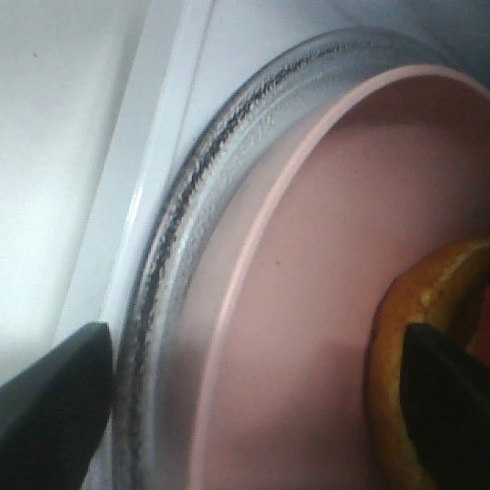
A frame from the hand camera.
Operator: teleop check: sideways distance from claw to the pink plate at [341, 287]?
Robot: Right: 3.0 centimetres.
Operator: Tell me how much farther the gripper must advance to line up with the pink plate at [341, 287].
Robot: 5.9 centimetres.
